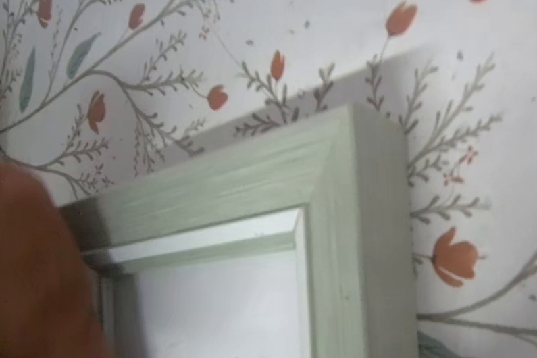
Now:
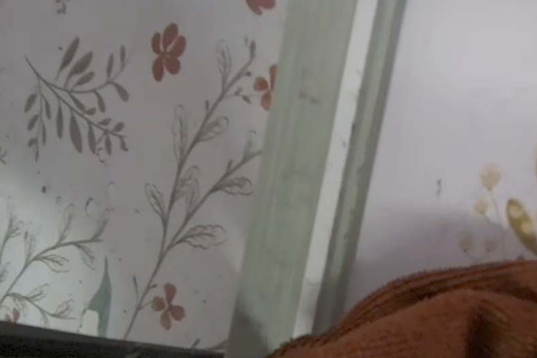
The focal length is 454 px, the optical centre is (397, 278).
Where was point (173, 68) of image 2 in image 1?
out of view
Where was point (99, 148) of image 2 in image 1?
out of view
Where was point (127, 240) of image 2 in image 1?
out of view
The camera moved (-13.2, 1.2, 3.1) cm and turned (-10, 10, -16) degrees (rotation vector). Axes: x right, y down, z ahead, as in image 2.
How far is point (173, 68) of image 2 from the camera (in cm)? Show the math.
In image 1: out of view, so can't triangulate
Depth ≈ 15.2 cm
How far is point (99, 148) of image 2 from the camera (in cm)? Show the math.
In image 1: out of view, so can't triangulate
Depth ≈ 16.7 cm
